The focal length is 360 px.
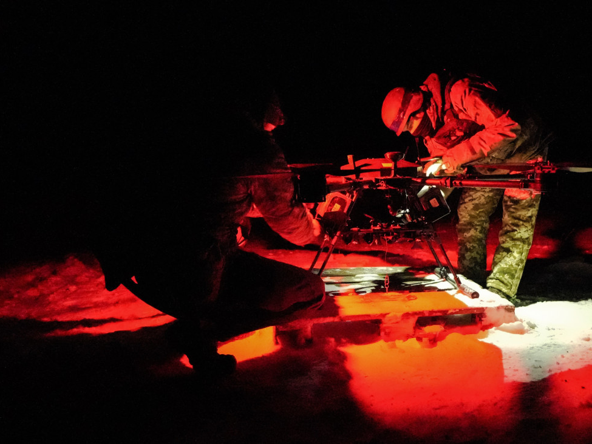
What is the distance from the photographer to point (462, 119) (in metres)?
4.48

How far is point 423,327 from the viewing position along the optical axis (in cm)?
350

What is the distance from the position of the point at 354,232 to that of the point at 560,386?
6.84 feet

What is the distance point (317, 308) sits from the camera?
3.34 m

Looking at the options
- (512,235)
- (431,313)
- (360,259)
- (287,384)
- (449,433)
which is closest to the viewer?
(449,433)

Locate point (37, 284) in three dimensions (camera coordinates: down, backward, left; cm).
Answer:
(100, -596, 413)

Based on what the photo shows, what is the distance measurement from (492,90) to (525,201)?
135 centimetres

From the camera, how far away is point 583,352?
9.51 ft

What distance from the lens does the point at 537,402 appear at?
233 centimetres

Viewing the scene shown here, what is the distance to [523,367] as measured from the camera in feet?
9.13

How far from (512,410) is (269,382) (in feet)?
5.70

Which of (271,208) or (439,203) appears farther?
(439,203)

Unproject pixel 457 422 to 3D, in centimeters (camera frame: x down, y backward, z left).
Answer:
(129, -223, -104)

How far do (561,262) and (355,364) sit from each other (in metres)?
5.00

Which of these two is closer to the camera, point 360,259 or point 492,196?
point 492,196

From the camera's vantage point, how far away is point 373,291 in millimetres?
4037

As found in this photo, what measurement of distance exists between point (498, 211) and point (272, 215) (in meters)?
9.61

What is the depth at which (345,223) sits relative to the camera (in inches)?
146

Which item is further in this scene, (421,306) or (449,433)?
(421,306)

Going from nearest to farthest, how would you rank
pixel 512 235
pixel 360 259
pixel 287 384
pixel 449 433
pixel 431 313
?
pixel 449 433
pixel 287 384
pixel 431 313
pixel 512 235
pixel 360 259

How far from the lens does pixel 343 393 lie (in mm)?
2651

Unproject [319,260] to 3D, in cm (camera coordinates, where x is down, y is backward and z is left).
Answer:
(73, -664, -46)

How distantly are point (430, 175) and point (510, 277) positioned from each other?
166 cm
